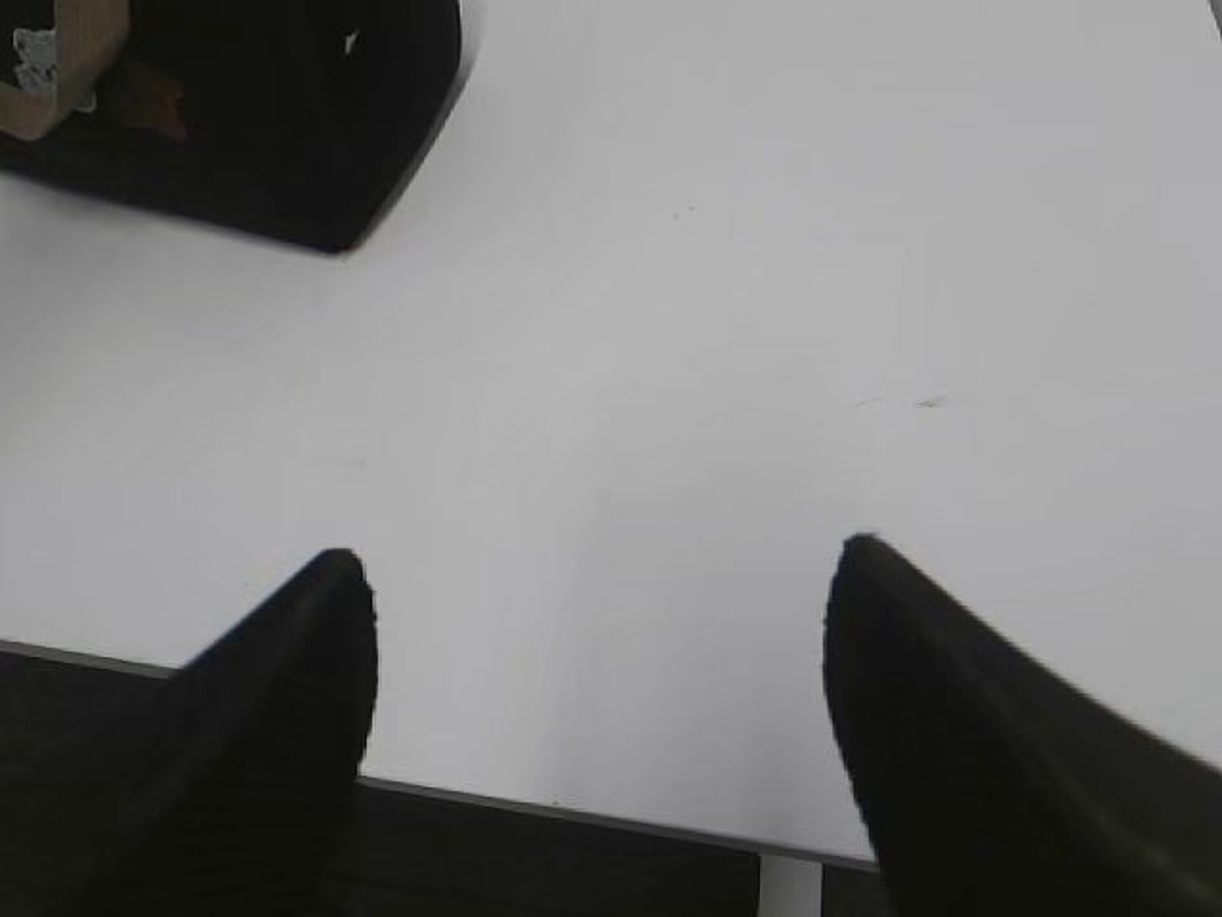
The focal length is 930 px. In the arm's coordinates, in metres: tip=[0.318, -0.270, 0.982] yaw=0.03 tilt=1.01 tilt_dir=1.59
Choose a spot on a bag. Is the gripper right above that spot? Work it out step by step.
Bag: at (285, 136)
Going straight down, the gripper lands at: (592, 873)
Gap right in the image ≈ -0.128 m
Gap up in the image ≈ 0.279 m
Image right, in the arm's axes = (cos(yaw), sin(yaw)) = (cos(0.03), sin(0.03)) = (1.000, 0.030)
Image up, in the arm's axes = (-sin(yaw), cos(yaw)) = (-0.030, 1.000)
Move = gap right × image right + gap up × image up = -0.128 × (1.000, 0.030) + 0.279 × (-0.030, 1.000) = (-0.136, 0.275) m
New position = tip + move = (0.318, -0.270) + (-0.136, 0.275) = (0.182, 0.005) m
Distance to move = √((-0.136)² + 0.275²) = 0.307 m
Lined up (within 0.02 m)? 0.307 ≥ 0.02, so no
